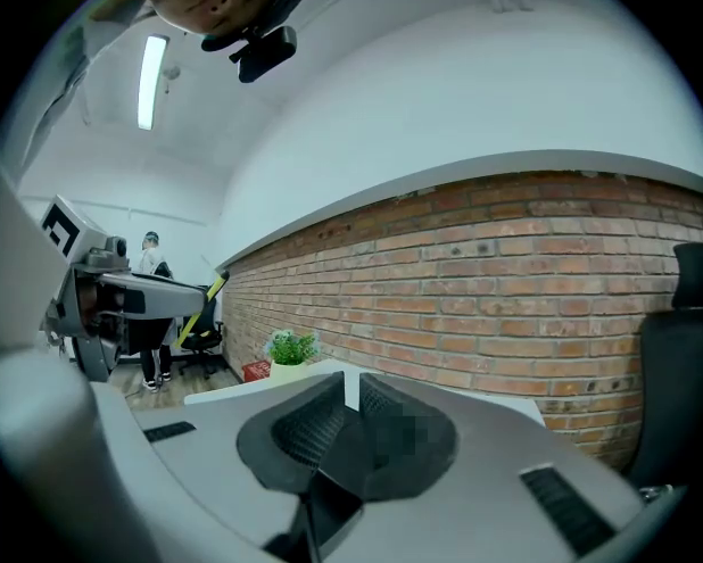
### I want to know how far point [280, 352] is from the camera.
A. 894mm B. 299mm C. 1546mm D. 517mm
D

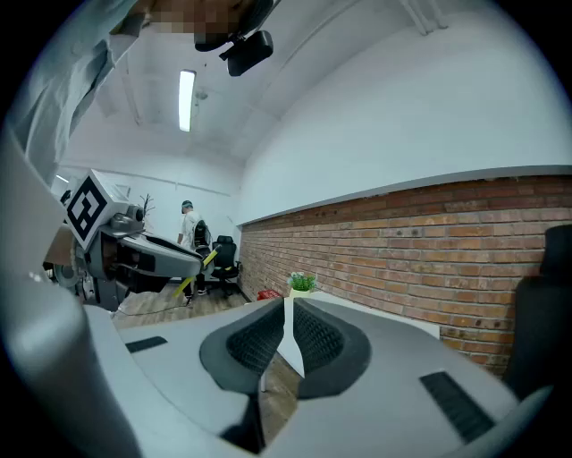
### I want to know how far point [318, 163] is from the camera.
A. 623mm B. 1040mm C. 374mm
B

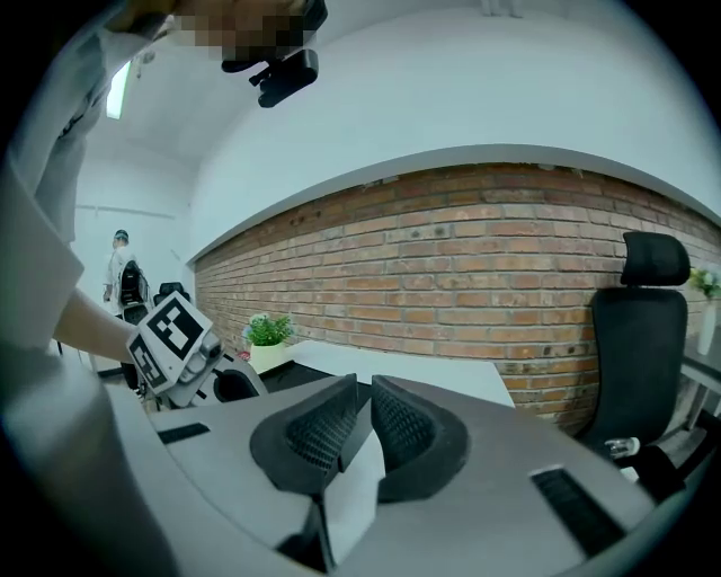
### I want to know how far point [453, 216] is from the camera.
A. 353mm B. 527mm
B

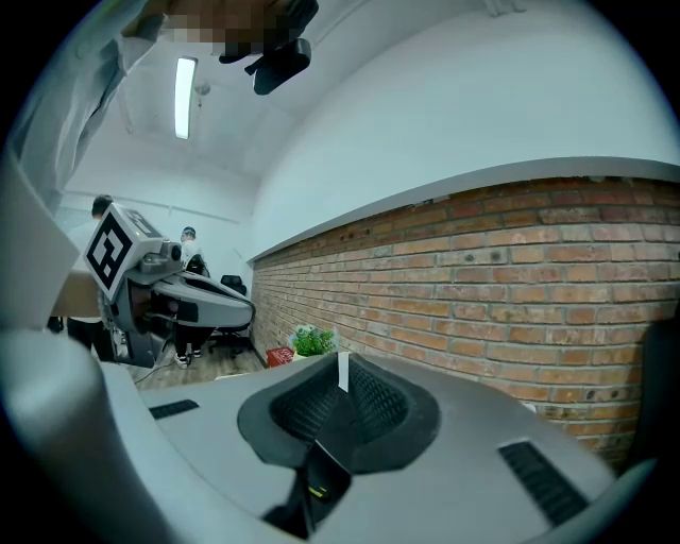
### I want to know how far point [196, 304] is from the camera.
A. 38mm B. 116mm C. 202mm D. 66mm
B

